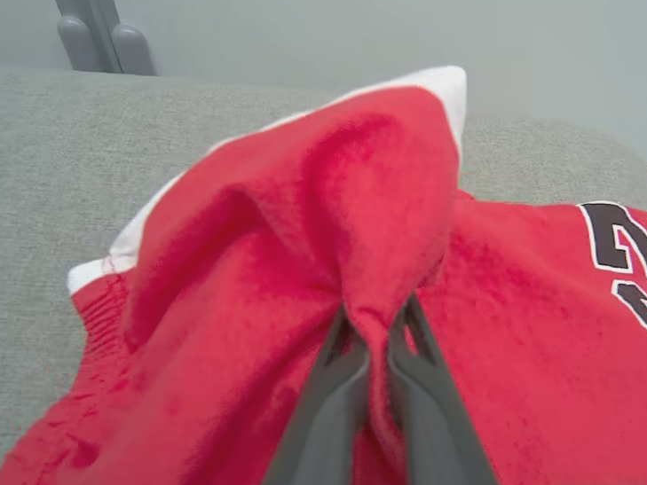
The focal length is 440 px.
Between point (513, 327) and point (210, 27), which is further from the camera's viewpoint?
point (210, 27)

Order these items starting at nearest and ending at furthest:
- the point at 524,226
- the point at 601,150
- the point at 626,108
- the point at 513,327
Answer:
the point at 513,327
the point at 524,226
the point at 601,150
the point at 626,108

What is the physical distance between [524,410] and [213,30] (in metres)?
0.57

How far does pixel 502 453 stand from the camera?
6.15 inches

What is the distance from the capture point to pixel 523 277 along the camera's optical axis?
0.638ft

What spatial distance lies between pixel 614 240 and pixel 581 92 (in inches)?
19.40

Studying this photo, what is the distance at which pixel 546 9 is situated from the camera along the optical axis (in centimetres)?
52.3

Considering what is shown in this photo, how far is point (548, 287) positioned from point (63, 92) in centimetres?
31.6

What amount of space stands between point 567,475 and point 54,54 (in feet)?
2.41

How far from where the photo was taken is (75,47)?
60.4 centimetres

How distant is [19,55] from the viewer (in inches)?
24.48

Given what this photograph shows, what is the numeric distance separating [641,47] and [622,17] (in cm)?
6.1

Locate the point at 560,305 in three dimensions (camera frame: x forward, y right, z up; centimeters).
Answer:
(19.1, 10.9, -2.9)

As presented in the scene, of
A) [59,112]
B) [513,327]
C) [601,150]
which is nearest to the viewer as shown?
[513,327]

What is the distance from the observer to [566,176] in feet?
0.98

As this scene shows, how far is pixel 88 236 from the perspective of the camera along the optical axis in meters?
0.23

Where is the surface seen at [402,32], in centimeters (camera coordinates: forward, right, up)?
(55.6, 10.1, 26.4)

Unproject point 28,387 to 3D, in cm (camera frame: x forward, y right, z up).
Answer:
(18.2, -11.9, -5.9)

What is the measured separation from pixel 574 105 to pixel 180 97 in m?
0.58

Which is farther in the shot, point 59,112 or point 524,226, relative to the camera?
point 59,112

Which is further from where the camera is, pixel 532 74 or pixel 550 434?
pixel 532 74

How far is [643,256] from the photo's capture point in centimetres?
22.9

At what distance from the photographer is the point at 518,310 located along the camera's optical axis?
7.45 inches
